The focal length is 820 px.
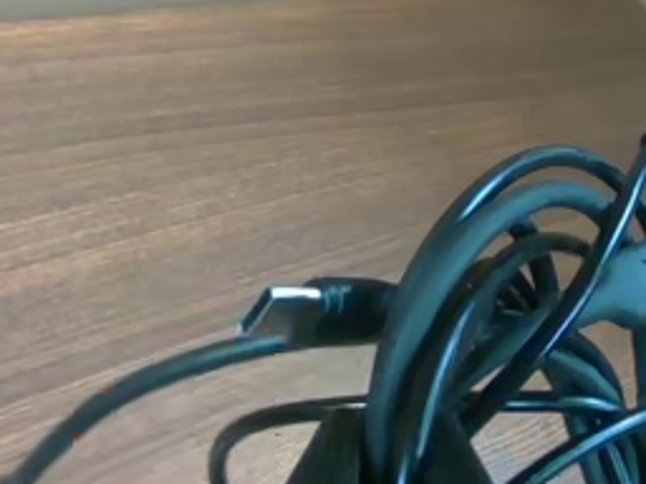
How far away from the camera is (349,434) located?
86 mm

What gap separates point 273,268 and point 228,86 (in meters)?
0.138

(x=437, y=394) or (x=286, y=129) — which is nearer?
(x=437, y=394)

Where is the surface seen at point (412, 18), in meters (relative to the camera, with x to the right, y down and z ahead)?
(0.075, -0.185, 0.662)

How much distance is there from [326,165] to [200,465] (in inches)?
8.37

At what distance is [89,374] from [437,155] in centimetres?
28.8

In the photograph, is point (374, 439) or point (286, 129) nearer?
point (374, 439)

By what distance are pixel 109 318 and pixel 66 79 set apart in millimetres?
159

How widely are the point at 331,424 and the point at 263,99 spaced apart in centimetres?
46.8

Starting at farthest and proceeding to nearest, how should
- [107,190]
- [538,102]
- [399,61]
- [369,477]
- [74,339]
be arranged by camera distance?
[538,102] > [399,61] > [107,190] > [74,339] > [369,477]

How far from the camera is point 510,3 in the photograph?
73.6cm

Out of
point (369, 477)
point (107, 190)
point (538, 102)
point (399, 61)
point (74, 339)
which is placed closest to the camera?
point (369, 477)

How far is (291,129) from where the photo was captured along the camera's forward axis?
0.535 metres

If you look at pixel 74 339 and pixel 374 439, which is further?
pixel 74 339

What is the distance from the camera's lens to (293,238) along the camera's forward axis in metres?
0.487

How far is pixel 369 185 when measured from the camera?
21.04 inches

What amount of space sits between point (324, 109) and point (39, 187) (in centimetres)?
20.0

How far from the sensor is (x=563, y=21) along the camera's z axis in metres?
0.758

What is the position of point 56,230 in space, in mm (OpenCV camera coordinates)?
(-134, -7, 432)

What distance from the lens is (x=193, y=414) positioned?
40.5 cm

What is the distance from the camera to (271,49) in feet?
1.880

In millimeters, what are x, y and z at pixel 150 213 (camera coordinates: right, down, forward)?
(-94, -17, 460)

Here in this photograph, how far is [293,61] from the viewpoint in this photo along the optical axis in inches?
22.58
